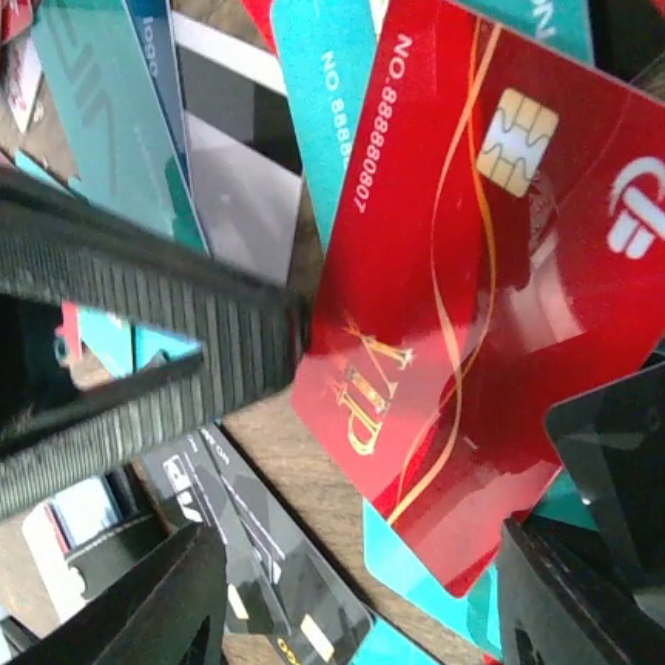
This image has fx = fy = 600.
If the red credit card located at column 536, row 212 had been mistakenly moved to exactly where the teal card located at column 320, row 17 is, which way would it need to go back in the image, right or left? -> Right.
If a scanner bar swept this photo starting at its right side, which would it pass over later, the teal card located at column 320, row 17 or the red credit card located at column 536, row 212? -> The teal card.
